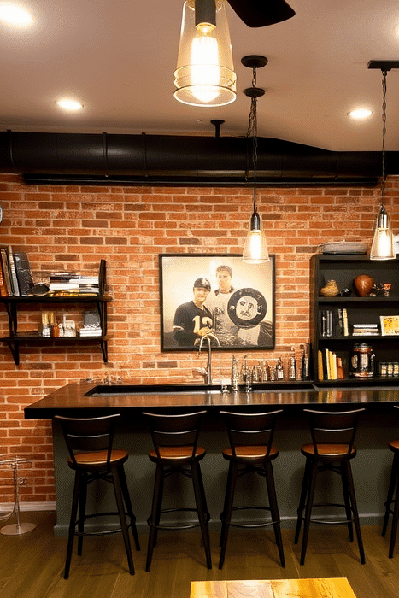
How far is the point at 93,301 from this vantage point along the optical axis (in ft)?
18.2

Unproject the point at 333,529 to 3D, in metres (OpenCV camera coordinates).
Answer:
(0.95, 1.64, 4.39)

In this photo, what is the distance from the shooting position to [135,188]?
5.80 metres

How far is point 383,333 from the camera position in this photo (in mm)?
5640

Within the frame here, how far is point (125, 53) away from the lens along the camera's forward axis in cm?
354

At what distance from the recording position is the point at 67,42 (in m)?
3.42

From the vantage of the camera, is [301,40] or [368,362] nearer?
[301,40]

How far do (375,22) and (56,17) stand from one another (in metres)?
1.39

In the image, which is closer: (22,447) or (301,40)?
(301,40)

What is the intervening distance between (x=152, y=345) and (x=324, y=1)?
344 cm

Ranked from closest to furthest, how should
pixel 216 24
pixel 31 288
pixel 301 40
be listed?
pixel 216 24, pixel 301 40, pixel 31 288

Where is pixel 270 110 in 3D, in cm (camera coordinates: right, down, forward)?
(48, -119, 445)

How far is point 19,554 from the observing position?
4.21 metres

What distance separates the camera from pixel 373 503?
4.45 metres

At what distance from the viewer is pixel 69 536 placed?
3825mm

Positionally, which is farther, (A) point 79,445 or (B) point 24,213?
(B) point 24,213

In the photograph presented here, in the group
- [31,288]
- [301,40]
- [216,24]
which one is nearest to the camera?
[216,24]

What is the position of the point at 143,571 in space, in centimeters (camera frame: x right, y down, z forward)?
(-34, 166, 381)

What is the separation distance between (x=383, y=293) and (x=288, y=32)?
2.98m

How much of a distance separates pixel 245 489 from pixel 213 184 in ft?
8.72

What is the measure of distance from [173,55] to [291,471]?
8.86 ft

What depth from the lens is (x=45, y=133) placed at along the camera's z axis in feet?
16.5

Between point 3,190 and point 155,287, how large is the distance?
4.69ft
